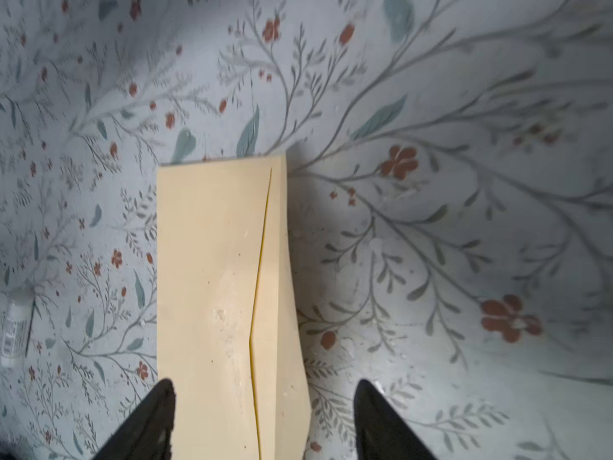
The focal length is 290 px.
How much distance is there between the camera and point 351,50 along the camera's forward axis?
15.2 cm

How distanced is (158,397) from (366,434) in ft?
0.199

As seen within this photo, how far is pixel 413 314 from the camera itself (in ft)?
0.472

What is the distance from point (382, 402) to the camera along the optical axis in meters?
0.083

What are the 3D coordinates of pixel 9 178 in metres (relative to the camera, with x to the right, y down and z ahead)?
(-0.410, -0.067, 0.338)

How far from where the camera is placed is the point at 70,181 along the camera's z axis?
0.270 m

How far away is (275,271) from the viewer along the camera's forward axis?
0.173 m

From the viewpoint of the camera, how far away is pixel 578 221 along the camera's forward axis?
12.1cm

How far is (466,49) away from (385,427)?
139 mm

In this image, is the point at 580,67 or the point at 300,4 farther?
the point at 300,4

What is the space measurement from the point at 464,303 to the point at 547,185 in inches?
2.07

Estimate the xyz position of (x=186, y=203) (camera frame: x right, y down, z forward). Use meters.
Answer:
(-0.090, -0.019, 0.202)

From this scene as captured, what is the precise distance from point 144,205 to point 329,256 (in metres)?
0.162

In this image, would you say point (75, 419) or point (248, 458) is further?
point (75, 419)

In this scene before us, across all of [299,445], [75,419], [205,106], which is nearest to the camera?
[299,445]

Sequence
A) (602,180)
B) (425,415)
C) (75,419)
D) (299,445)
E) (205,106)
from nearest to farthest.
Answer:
(602,180), (425,415), (299,445), (205,106), (75,419)

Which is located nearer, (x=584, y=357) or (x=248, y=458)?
(x=584, y=357)

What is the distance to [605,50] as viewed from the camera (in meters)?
0.118

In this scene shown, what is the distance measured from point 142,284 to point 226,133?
0.464 ft

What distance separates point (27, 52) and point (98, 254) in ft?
0.882

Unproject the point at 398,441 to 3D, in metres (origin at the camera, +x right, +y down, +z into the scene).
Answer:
(0.021, 0.046, 0.070)

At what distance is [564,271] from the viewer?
123 mm

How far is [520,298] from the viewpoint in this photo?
0.129 m
